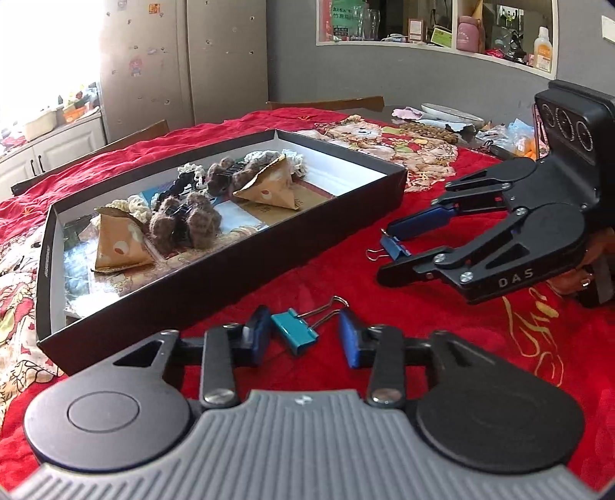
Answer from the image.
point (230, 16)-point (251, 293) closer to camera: point (251, 293)
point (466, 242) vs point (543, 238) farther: point (466, 242)
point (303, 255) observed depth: 20.7 centimetres
